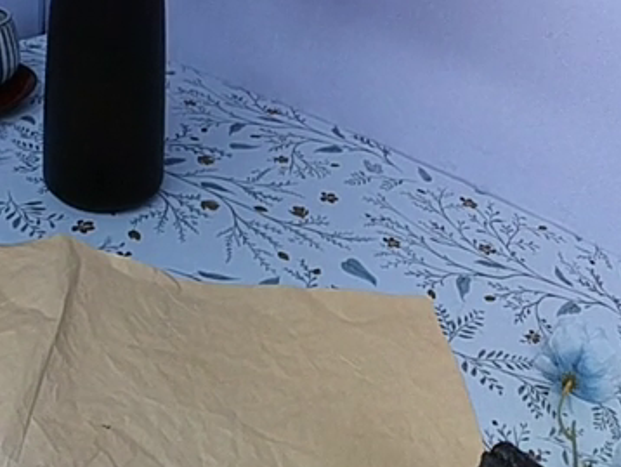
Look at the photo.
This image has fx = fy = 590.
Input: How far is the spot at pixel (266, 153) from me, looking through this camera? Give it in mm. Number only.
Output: 564
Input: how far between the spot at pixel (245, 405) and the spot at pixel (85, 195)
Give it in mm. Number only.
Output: 208
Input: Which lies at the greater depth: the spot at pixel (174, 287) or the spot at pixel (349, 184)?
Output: spot at pixel (349, 184)
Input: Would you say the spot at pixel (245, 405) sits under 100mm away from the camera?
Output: no
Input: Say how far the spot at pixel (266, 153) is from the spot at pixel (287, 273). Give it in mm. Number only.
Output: 179
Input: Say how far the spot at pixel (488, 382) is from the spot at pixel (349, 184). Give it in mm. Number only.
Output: 242
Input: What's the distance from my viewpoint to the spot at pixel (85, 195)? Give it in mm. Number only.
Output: 419
